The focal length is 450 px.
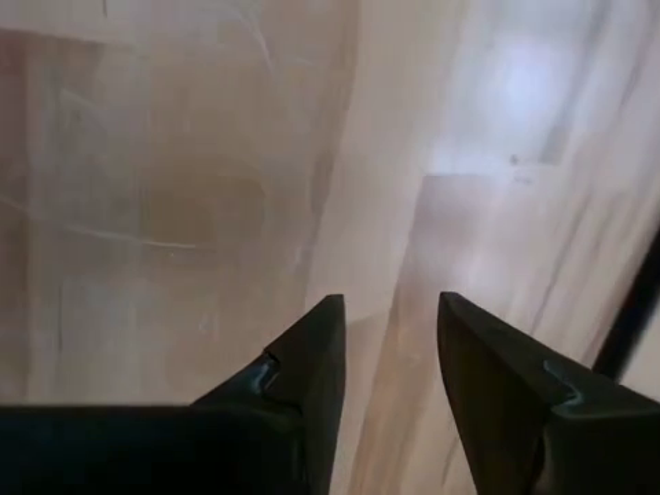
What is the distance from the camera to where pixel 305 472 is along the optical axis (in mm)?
60

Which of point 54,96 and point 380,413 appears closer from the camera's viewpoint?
point 54,96

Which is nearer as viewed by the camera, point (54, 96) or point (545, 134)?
point (54, 96)

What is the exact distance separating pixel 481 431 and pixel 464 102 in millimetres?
104

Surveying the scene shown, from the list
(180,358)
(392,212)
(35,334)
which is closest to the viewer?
(35,334)

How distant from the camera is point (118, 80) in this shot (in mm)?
84

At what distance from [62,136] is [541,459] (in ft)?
0.31

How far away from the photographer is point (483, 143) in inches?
6.20

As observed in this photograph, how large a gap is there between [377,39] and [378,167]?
0.115ft

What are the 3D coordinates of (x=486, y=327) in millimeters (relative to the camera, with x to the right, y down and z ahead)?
(30, 16, 84)

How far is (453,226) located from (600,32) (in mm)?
101

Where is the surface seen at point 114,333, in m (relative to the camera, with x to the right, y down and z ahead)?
(-0.049, 0.020, 0.104)

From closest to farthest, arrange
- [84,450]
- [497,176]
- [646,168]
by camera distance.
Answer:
1. [84,450]
2. [497,176]
3. [646,168]

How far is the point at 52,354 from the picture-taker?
0.320 feet

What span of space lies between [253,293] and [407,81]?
0.242 feet

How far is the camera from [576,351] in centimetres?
33.1

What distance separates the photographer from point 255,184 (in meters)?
0.11

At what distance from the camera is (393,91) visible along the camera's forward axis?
0.407 feet

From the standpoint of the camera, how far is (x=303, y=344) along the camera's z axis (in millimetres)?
77

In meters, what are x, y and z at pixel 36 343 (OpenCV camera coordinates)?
(-0.061, 0.020, 0.094)

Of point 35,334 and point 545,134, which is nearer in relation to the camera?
point 35,334

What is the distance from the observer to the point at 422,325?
18.3cm

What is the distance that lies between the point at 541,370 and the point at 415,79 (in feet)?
0.30
